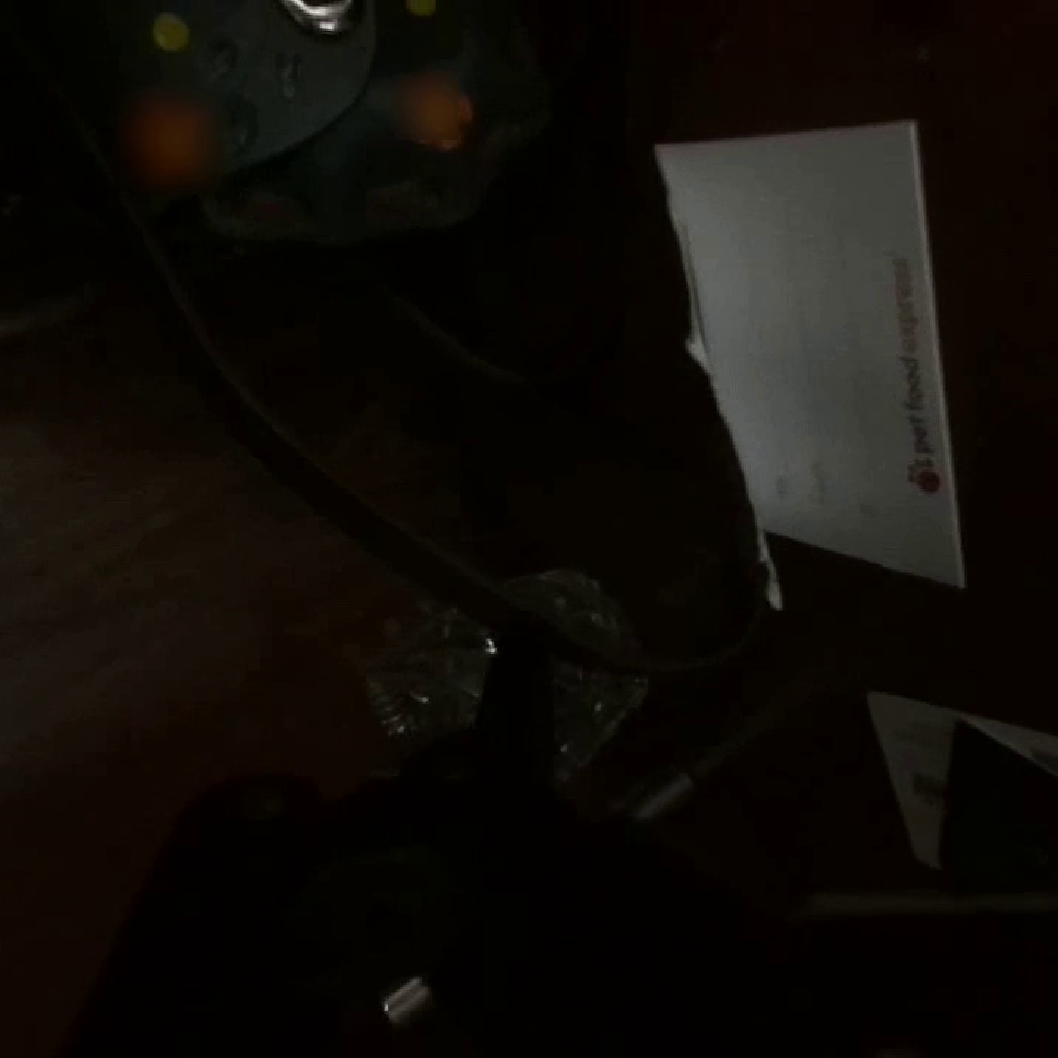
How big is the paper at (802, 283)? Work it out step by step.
Physical span: about 8.9 cm
Edges: (786, 135), (832, 548)
Span in pixels = sqrt((832 - 786)^2 + (548 - 135)^2) = 416 px
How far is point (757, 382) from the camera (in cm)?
23.7
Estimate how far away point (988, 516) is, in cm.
20.6
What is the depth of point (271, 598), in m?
0.337
